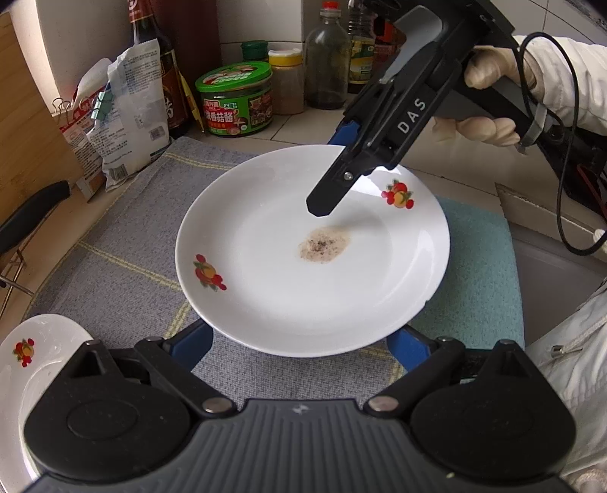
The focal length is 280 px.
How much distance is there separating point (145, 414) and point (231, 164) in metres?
0.29

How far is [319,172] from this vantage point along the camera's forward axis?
21.8 centimetres

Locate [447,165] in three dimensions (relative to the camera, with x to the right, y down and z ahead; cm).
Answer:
(19.1, -11.6, 31.9)

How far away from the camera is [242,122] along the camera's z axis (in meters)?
0.33

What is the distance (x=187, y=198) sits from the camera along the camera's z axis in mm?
271

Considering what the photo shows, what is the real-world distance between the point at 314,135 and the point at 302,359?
0.28m

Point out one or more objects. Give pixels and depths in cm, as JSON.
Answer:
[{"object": "green-lidded jar", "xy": [237, 100], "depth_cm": 30.2}, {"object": "white bag", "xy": [132, 113], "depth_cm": 26.1}, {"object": "grey cloth", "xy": [125, 258], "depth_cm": 22.6}, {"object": "teal cloth", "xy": [481, 273], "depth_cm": 21.5}, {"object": "white plate", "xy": [315, 265], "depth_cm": 18.4}]

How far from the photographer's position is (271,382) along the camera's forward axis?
168 mm

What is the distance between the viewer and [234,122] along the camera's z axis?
0.33 metres

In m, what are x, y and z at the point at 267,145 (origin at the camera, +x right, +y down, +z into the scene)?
(-0.040, -0.134, 0.331)

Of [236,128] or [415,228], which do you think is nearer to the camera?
[415,228]

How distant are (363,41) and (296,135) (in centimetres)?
23.3

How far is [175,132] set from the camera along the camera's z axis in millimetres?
346

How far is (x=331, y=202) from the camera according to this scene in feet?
0.57

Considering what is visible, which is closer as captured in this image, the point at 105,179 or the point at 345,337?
the point at 345,337

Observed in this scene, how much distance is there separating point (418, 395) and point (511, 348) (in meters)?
0.05

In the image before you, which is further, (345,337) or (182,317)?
(182,317)

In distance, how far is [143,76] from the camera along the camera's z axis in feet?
0.81
